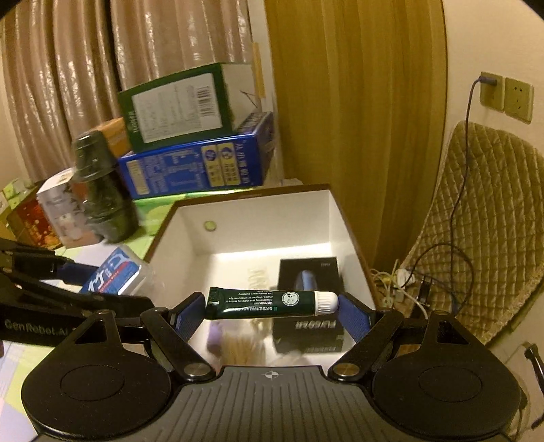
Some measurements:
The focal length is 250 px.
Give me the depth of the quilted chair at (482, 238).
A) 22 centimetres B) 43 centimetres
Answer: B
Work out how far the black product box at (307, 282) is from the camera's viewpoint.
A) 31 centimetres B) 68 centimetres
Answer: A
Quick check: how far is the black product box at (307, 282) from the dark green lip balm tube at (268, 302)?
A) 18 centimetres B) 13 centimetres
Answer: A
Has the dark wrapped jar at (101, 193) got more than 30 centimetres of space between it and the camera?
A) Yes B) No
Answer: A
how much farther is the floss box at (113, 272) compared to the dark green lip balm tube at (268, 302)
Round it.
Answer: 3 centimetres
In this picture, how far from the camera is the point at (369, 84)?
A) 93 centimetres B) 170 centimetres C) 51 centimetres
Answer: C
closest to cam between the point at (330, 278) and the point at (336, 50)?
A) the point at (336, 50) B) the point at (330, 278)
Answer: B
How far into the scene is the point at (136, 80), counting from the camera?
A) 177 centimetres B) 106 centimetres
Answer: B
